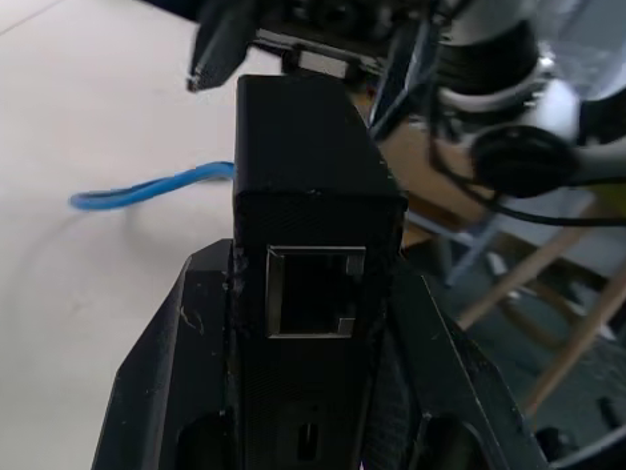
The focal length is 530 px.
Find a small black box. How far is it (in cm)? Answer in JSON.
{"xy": [320, 208], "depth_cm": 6.4}
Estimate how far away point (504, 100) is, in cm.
30.1
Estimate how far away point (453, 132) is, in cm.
32.9
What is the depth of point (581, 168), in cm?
32.5
